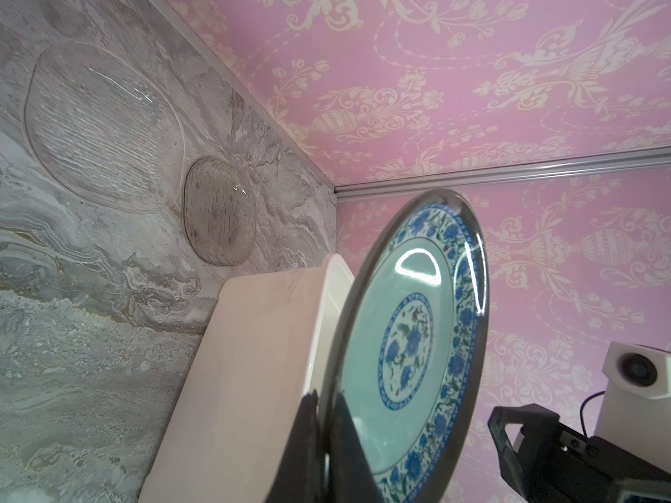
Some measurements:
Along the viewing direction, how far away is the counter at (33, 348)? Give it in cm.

22.0 cm

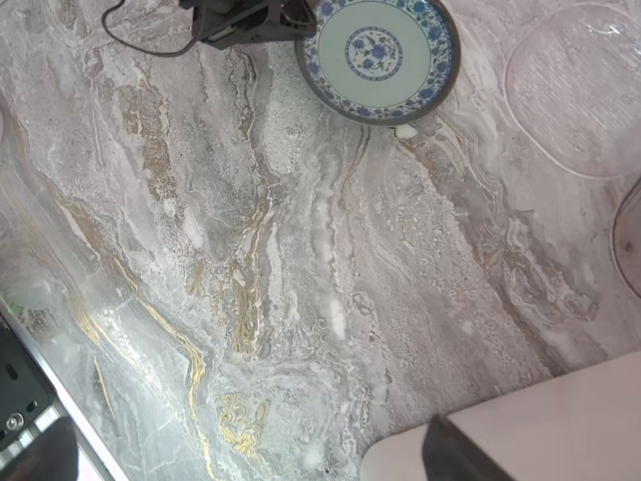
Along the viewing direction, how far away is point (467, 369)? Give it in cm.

37.0 cm

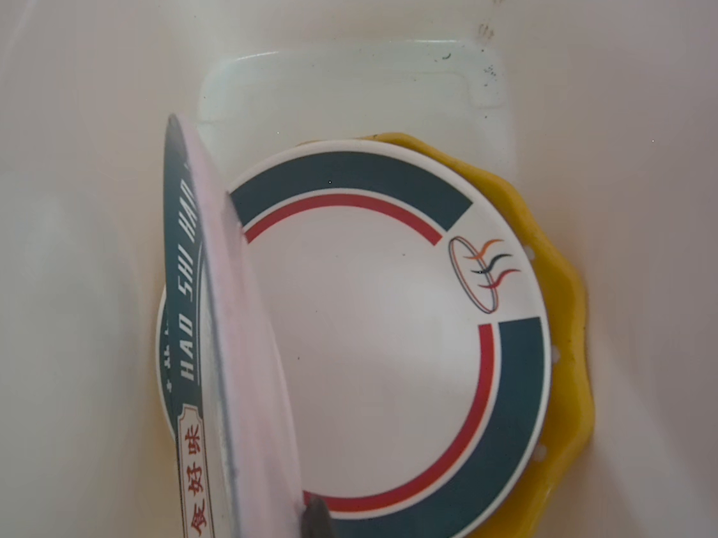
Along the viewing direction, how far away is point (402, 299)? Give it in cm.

21.3 cm

